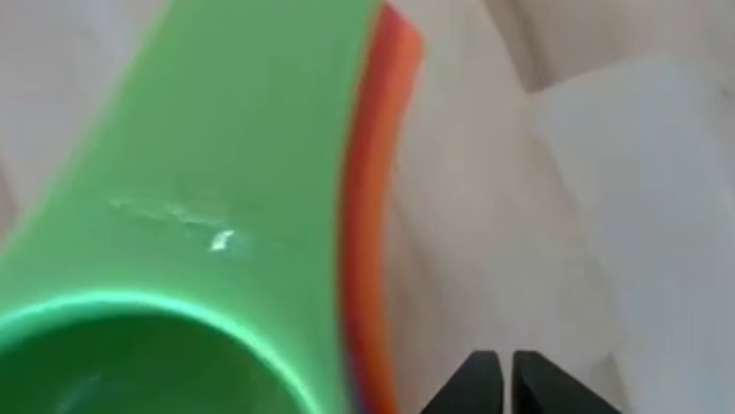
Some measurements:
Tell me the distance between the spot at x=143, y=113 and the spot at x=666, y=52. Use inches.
5.6

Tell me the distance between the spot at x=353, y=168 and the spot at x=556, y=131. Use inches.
3.4

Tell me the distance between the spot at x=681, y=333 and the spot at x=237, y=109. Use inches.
4.9

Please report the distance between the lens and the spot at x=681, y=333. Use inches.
6.3

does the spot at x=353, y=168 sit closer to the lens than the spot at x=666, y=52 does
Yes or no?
yes

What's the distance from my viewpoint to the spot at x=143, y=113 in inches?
4.0

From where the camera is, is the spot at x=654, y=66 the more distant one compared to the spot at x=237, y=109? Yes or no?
yes

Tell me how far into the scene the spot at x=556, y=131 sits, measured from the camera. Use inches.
6.8

